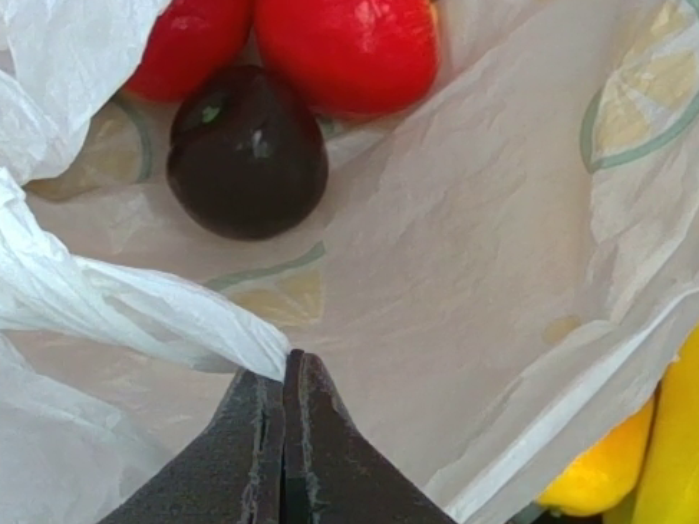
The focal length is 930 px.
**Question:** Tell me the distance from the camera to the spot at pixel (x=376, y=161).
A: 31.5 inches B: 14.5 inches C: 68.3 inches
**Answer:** B: 14.5 inches

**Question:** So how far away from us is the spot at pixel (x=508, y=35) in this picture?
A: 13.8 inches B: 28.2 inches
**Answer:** A: 13.8 inches

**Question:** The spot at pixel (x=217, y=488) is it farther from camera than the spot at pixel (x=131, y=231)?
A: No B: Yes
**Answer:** A: No

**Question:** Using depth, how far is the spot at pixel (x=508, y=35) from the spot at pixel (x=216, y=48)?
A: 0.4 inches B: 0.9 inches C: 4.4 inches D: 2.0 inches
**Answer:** C: 4.4 inches

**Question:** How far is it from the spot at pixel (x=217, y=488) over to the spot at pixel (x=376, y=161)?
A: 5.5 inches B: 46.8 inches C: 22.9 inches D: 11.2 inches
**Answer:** D: 11.2 inches

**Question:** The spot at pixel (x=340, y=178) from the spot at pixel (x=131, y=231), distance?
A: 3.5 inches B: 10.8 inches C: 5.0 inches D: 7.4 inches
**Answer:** A: 3.5 inches

